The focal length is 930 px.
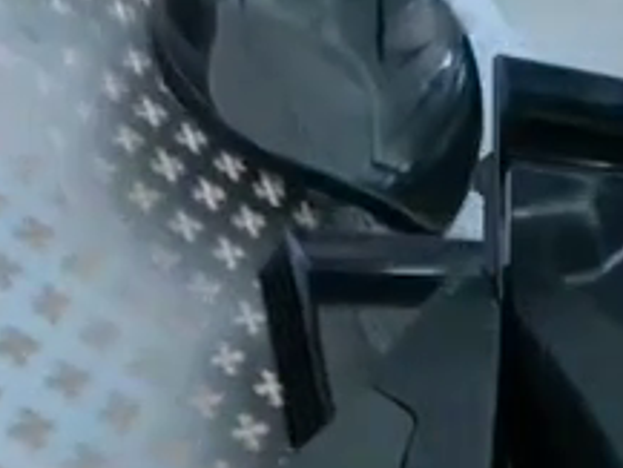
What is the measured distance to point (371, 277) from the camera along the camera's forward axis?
0.640ft

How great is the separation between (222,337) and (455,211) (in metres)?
0.062

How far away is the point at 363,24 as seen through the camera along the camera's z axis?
23.7cm

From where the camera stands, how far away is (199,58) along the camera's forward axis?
0.203 m

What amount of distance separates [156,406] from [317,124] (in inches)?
2.74

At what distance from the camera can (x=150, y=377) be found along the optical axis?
187 millimetres

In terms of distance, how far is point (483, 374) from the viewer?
0.253ft

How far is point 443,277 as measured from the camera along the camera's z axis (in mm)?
203

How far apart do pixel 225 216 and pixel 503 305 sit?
0.420 ft

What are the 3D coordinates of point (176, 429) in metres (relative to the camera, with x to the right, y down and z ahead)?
(-0.025, 0.036, 0.183)

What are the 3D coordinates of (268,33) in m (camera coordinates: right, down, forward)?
(-0.010, -0.048, 0.220)

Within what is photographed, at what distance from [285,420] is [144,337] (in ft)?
0.109

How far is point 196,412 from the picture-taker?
0.187 metres

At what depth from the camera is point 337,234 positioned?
198mm

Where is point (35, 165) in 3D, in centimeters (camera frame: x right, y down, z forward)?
(-5.8, -1.5, 20.2)

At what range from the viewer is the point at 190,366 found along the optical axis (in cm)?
19.2

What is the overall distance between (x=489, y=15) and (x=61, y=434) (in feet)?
0.664
